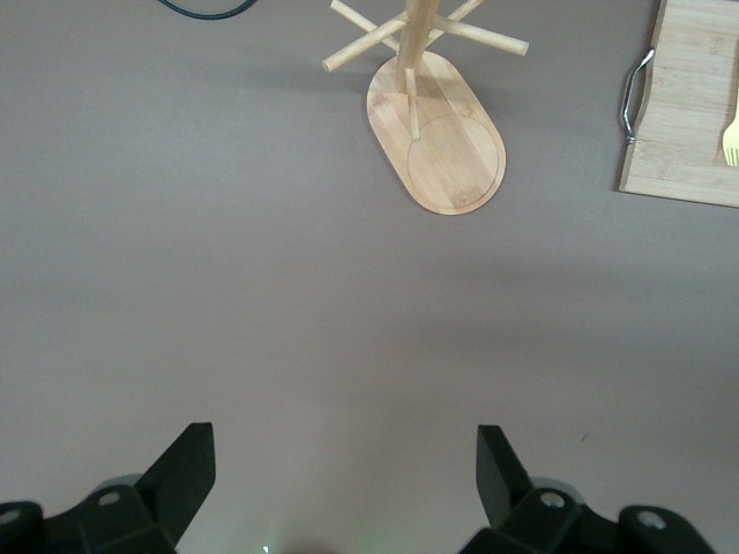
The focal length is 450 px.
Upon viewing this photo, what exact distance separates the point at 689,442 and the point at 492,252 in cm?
42.4

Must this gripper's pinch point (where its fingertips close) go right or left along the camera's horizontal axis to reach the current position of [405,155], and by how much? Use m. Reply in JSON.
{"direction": "right", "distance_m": 0.053}

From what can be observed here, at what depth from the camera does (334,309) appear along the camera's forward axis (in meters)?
0.630

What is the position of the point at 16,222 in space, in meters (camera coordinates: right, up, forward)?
(-0.488, 0.082, 0.608)

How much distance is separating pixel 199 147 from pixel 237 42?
0.465ft

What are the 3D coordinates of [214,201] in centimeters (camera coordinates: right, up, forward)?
(-21.5, 10.9, 60.3)

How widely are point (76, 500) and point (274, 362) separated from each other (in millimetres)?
386

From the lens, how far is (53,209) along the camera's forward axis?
1.984 ft

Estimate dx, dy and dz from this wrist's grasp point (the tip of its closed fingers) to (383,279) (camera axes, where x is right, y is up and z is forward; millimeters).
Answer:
(25, 65, 458)

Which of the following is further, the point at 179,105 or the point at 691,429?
the point at 691,429

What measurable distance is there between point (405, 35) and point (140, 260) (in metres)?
0.462

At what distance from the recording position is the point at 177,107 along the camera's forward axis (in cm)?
58.2

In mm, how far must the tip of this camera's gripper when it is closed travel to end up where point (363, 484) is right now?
570

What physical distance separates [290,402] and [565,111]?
552 millimetres

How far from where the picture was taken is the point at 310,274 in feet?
2.038

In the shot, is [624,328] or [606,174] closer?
[606,174]

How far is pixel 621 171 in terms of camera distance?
59.5 centimetres

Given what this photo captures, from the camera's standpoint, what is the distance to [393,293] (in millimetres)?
626

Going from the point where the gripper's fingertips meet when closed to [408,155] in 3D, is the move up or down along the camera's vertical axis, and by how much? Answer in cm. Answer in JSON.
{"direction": "up", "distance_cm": 22.8}

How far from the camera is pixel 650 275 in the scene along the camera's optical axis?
2.040 feet

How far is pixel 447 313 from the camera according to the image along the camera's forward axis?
0.631 m

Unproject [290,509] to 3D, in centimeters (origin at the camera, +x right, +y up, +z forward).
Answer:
(-12.8, -35.1, 68.7)

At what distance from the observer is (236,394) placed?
653 mm

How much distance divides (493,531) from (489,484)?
0.161 feet
